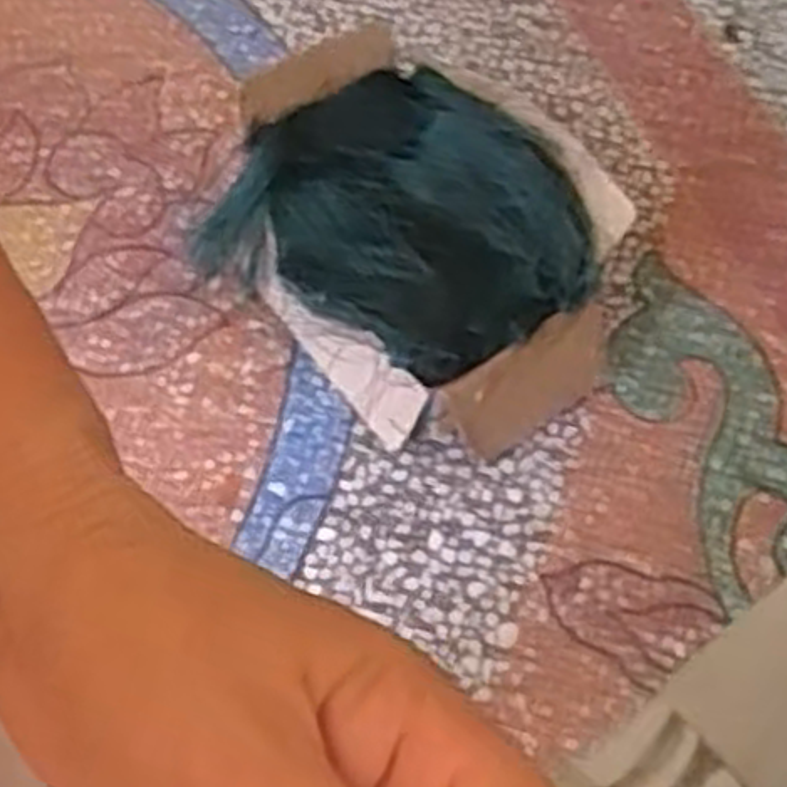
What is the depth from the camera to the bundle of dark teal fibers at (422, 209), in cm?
135.2
